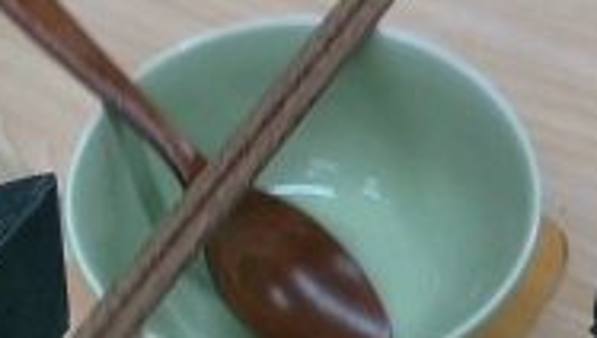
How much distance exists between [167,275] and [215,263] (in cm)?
3.4

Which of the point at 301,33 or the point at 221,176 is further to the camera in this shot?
the point at 301,33

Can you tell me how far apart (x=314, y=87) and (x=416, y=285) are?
0.071 metres

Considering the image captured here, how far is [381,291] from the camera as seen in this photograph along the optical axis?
0.721 ft

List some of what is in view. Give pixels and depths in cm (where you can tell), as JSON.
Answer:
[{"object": "chopsticks", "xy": [237, 167], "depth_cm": 17.6}, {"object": "green bowl", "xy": [317, 205]}, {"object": "brown spoon", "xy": [269, 263], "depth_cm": 19.9}]

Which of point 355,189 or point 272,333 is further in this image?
point 355,189

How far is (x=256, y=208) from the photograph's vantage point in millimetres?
206

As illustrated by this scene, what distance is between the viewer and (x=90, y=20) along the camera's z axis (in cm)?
33.4

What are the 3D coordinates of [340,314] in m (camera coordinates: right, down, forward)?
(0.011, 0.040, 0.194)

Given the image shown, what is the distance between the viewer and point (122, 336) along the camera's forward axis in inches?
5.96

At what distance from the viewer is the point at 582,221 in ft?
0.821

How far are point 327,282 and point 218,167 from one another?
0.049m

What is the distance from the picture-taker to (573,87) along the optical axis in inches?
11.59

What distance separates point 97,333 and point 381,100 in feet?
0.383

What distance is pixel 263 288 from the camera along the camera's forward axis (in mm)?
193

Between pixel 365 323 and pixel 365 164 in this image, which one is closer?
pixel 365 323

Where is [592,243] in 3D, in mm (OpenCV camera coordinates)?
(102, 26, 244)

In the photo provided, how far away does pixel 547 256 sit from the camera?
0.237m
